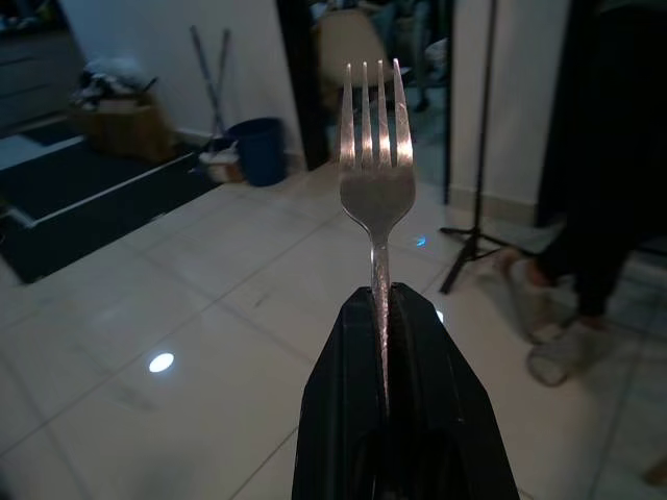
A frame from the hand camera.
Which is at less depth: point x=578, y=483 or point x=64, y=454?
point x=578, y=483

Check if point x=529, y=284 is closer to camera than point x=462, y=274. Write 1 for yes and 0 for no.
1

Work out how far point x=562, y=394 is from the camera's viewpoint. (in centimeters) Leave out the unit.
100.7

